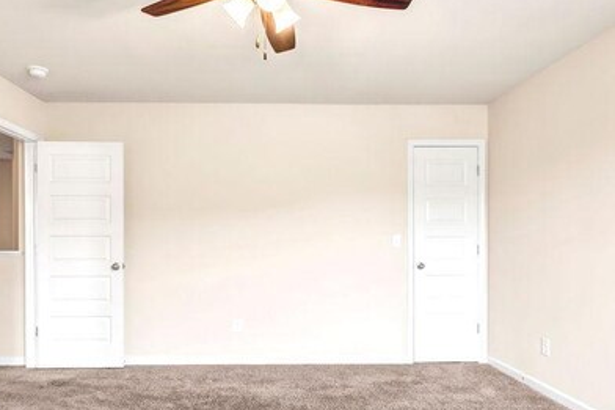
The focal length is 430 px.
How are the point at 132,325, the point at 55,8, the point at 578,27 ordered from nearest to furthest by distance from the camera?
the point at 55,8 < the point at 578,27 < the point at 132,325

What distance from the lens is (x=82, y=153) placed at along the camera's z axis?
12.4ft

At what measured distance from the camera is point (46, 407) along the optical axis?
8.82 ft

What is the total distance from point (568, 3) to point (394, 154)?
5.98 ft

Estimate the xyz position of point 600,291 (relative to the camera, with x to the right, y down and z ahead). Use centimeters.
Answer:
(182, 56, 279)

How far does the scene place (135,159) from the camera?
12.9 feet

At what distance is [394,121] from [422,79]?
2.19 feet

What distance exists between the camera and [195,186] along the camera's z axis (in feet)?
13.0

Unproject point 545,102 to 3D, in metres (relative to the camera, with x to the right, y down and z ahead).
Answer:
(1.76, -0.73, 3.45)

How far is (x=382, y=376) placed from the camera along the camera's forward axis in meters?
3.58

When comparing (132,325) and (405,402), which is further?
(132,325)

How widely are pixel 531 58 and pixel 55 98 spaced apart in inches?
151

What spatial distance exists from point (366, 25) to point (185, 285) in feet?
8.53

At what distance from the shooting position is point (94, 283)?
144 inches

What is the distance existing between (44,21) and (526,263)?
149 inches

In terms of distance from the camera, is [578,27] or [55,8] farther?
[578,27]

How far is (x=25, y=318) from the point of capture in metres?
3.61

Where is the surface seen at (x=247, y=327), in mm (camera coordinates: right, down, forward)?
(-572, 1158, 3885)

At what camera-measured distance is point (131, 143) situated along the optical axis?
396cm

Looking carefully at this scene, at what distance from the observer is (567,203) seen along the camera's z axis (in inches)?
123

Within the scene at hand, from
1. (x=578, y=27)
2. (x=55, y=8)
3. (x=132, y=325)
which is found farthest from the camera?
(x=132, y=325)

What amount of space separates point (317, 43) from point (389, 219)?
1815 millimetres

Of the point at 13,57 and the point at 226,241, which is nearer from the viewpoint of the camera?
the point at 13,57
